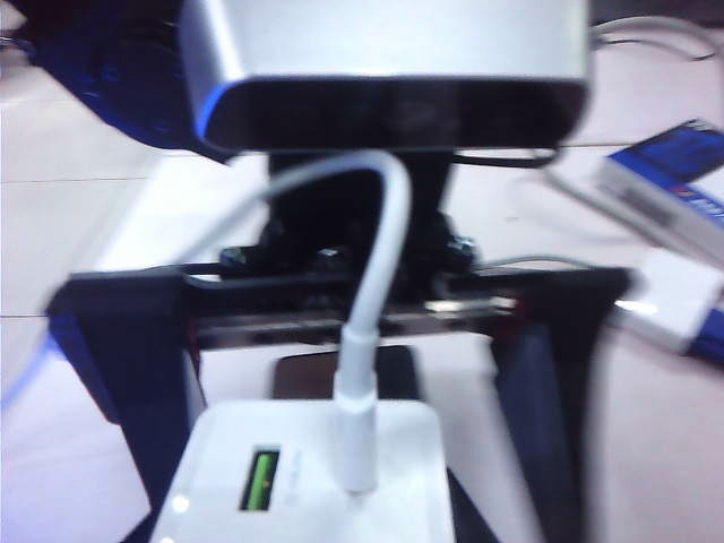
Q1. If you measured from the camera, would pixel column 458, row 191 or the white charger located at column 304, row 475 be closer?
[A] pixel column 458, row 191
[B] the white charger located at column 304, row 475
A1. [B] the white charger located at column 304, row 475

